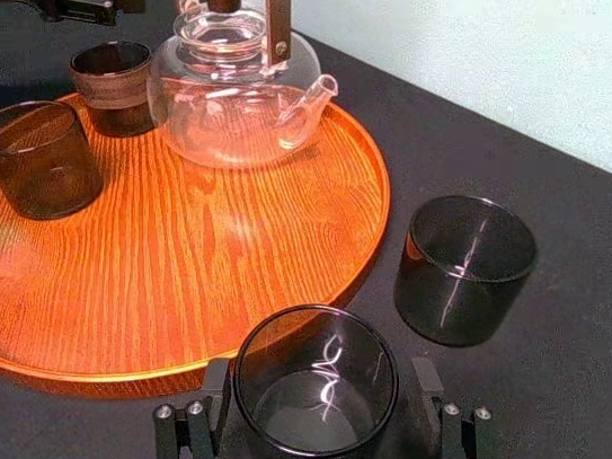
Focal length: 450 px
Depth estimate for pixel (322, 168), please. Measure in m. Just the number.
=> 0.366
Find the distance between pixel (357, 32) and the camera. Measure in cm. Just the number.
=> 52.0
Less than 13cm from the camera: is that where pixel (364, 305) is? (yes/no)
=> no
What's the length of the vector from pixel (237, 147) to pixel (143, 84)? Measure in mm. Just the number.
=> 107
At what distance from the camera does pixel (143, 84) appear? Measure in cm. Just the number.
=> 37.1
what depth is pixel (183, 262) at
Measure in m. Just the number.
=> 0.293
